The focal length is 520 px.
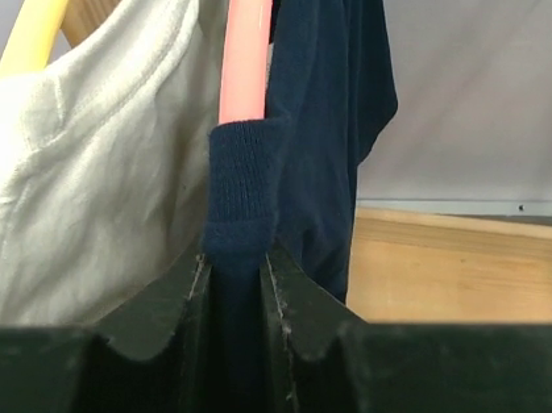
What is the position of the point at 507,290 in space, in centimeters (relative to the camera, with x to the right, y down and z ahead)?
(25.2, 9.1, 58.3)

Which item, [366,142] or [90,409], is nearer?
[90,409]

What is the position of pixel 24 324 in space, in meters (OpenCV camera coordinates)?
(-0.060, 0.028, 0.121)

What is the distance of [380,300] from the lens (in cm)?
58.7

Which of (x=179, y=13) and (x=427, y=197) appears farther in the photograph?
(x=427, y=197)

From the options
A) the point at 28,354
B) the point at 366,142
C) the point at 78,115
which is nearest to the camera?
the point at 28,354

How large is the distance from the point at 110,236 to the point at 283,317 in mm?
85

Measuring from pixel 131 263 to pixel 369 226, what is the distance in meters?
0.464

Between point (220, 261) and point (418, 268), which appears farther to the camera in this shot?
point (418, 268)

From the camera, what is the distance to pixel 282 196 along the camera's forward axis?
14.0 centimetres

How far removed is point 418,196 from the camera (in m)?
0.674

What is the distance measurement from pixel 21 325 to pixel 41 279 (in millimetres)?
12

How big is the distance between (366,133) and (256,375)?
252mm

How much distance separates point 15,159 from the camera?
0.112 metres

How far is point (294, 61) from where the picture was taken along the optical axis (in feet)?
0.518

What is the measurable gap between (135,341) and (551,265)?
617 millimetres

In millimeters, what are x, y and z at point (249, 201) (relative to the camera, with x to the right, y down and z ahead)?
(-6, -1, 118)

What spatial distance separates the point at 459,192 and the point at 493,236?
94 mm

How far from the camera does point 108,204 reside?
15.1cm

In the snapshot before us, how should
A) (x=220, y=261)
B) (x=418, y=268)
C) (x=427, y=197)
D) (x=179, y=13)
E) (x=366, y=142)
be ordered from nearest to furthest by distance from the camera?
(x=220, y=261) → (x=179, y=13) → (x=366, y=142) → (x=418, y=268) → (x=427, y=197)

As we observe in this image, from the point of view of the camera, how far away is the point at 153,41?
167mm

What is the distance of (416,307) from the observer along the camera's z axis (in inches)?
22.81

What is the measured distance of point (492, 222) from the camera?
582mm
